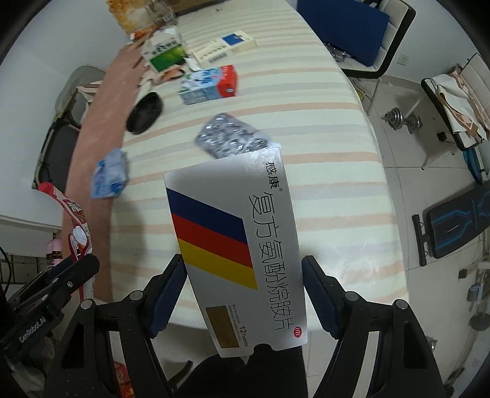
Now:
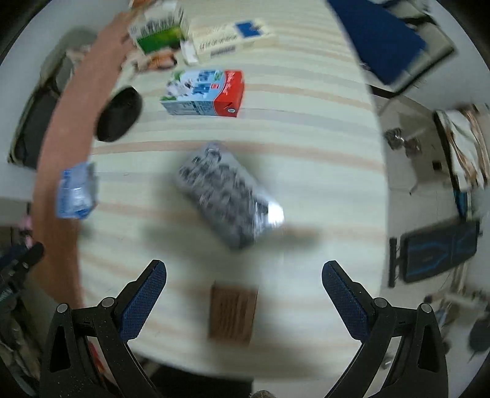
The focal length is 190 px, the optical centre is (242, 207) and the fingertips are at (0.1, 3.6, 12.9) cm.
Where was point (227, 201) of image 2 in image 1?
[236, 145]
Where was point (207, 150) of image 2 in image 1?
[217, 119]
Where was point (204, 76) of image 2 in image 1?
[207, 73]
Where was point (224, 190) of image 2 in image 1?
[232, 140]
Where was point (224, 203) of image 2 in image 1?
[234, 147]
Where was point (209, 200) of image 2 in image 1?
[223, 148]
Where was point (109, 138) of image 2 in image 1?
[138, 131]
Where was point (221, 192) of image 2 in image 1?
[231, 141]
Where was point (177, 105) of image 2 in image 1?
[190, 94]
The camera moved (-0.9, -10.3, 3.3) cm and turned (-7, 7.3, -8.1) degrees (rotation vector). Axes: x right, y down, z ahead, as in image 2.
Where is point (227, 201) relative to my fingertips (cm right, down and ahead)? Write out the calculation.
In image 1: (236, 145)
Lens distortion: small
With the camera's turn undone = (236, 145) rotated by (7, -7.3, 8.1) degrees = (222, 115)
Shift in y = 115 − 201 = -86 px
Pixels from centre = 115 − 207 = -92 px
Depth = (focal length × move down − pixels from centre × move ahead) / shift = (190 × (-10.3) − (-92) × 3.3) / (-86) = (-1957 − (-303.6)) / (-86) = -1653.4 / (-86) = 19.2 cm
Right of the camera = (x − centre x) × depth / focal length = (227 − 242) × 19.2 / 190 = -1.5 cm
Down from the camera = (y − centre y) × depth / focal length = (201 − 207) × 19.2 / 190 = -0.6 cm
From the fingertips = (right, down, depth) − fingertips = (-1.5, -0.6, 19.2) − (0.1, 3.6, 12.9) = (-1.6, -4.2, 6.3) cm
Would closing now pinch that exact spot? no
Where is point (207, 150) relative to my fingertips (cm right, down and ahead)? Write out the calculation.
In image 1: (217, 119)
Lens distortion: too large to triangulate
Estimated depth ≈ 19.5 cm
Right of the camera ≈ -3.8 cm
Down from the camera ≈ -6.2 cm
From the fingertips = (right, down, depth) − fingertips = (-3.8, -6.2, 19.5) − (0.1, 3.6, 12.9) = (-3.9, -9.8, 6.6) cm
Would closing now pinch that exact spot? no
